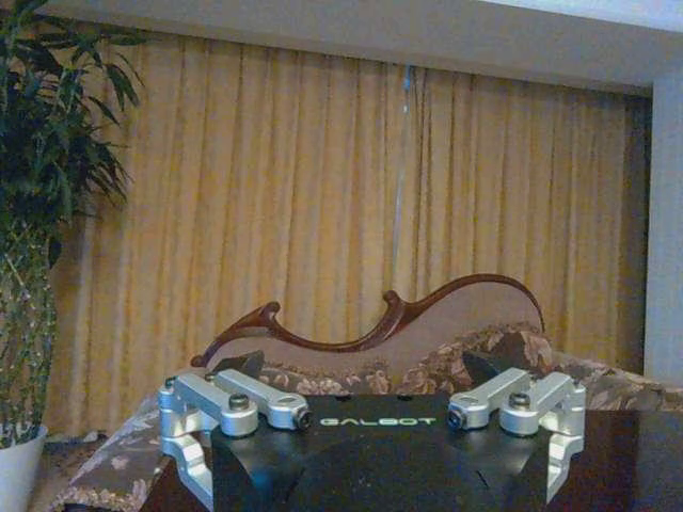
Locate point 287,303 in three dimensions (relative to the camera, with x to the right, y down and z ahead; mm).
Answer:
(-321, 244, 2440)

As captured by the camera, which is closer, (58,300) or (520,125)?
(58,300)

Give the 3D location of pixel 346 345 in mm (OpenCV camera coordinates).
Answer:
(16, 392, 1969)

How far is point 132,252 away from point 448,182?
1.901 m

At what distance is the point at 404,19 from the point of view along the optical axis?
2.001m

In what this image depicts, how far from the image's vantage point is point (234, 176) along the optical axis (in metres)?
2.400

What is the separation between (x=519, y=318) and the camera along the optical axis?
6.678 feet

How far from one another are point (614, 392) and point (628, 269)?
5.855 feet

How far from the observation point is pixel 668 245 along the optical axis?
224.4 cm

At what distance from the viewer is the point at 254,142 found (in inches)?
95.29

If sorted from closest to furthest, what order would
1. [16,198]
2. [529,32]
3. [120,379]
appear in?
[16,198] < [529,32] < [120,379]

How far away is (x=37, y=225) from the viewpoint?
65.13 inches

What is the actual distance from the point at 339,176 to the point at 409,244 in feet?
1.917

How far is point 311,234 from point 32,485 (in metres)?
1.699

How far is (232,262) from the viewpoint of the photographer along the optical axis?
7.870 ft

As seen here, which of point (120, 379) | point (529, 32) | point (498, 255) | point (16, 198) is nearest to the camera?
point (16, 198)

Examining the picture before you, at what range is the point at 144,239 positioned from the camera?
2325mm

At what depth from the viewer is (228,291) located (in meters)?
2.398

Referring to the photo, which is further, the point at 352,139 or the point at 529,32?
the point at 352,139

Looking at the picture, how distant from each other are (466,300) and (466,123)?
49.21 inches

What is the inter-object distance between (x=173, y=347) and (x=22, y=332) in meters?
0.769

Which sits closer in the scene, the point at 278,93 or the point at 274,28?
the point at 274,28

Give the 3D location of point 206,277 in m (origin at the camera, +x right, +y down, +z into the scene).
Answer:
(-0.775, 0.093, 2.380)
